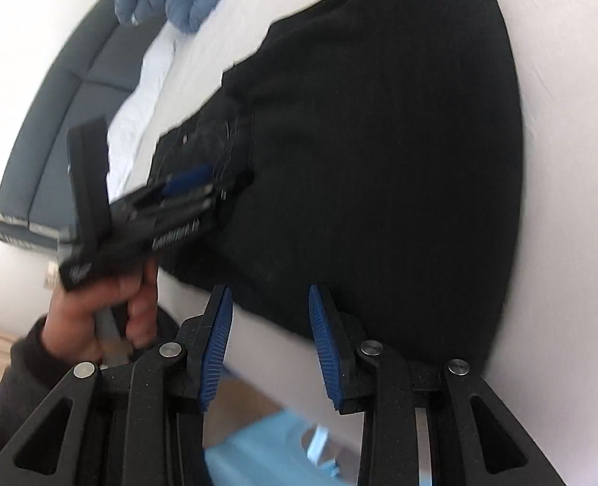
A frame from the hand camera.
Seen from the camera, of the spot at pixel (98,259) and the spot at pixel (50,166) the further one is the spot at pixel (50,166).
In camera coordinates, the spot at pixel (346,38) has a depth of 15.0 cm.
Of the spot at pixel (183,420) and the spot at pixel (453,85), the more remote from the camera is the spot at pixel (453,85).
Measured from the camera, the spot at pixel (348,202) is 14.2 cm away.
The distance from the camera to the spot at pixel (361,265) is 13.5 cm.
